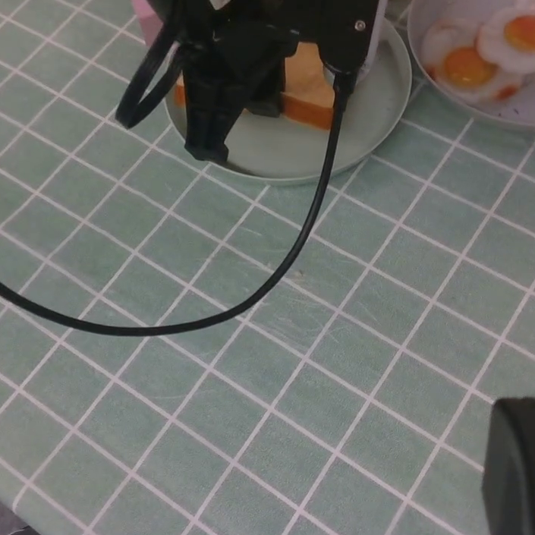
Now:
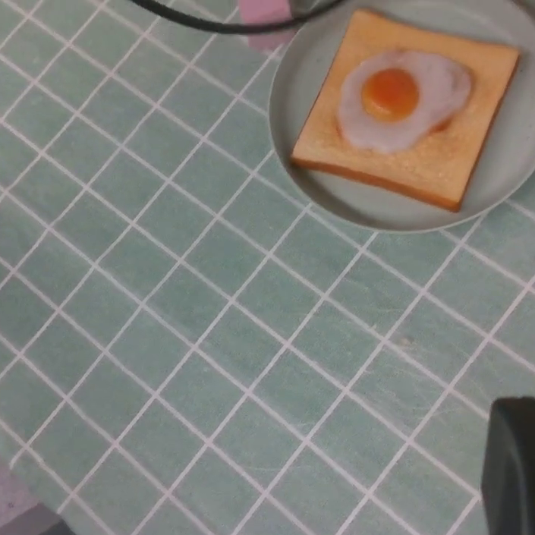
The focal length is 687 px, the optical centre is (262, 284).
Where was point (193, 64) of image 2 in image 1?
[94, 61]
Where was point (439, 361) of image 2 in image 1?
[327, 289]
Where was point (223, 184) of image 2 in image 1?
[124, 155]
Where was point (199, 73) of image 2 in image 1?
[99, 68]
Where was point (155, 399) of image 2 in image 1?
[60, 345]
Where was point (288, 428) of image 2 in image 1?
[192, 358]
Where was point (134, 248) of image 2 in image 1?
[38, 213]
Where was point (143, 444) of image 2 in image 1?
[48, 386]
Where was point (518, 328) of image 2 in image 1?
[394, 256]
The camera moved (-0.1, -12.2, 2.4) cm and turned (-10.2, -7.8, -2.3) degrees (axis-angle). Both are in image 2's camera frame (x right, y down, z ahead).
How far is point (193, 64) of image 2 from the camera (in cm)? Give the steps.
Same point in image 1: (94, 61)
Lens distortion: small
Without the rotation = (94, 61) rotated by (10.2, 7.8, 2.3) degrees = (194, -82)
Disparity in y = -82 − 64 = -146 px
Pixels from centre = -82 − 284 = -366 px
Depth = (focal length × move down − pixels from centre × move ahead) ÷ disparity = (687 × (-12.2) − (-366) × 2.4) ÷ (-146) = (-8381.4 − (-878.4)) ÷ (-146) = -7503 ÷ (-146) = 51.4 cm
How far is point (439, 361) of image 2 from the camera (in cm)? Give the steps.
Same point in image 1: (327, 289)
Lens distortion: small
Without the rotation = (327, 289) rotated by (10.2, 7.8, 2.3) degrees = (427, 169)
Disparity in y = 169 − 361 = -192 px
Pixels from centre = 169 − 284 = -115 px
Depth = (focal length × move down − pixels from centre × move ahead) ÷ disparity = (687 × (-12.2) − (-115) × 2.4) ÷ (-192) = (-8381.4 − (-276)) ÷ (-192) = -8105.4 ÷ (-192) = 42.2 cm
